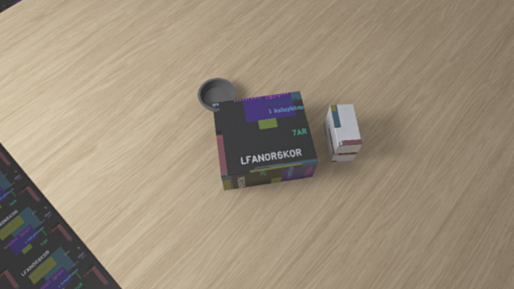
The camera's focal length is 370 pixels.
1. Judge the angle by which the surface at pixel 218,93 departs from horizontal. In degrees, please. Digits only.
0
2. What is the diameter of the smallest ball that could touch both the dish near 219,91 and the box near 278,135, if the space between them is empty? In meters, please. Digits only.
0.009
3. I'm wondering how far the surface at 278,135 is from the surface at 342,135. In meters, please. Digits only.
0.085
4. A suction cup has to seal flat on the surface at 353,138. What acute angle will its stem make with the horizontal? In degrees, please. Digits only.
90
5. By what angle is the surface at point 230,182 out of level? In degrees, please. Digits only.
90
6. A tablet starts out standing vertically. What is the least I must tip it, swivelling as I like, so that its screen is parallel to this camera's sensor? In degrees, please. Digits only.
65
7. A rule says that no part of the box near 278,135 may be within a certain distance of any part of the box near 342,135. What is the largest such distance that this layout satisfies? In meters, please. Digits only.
0.030
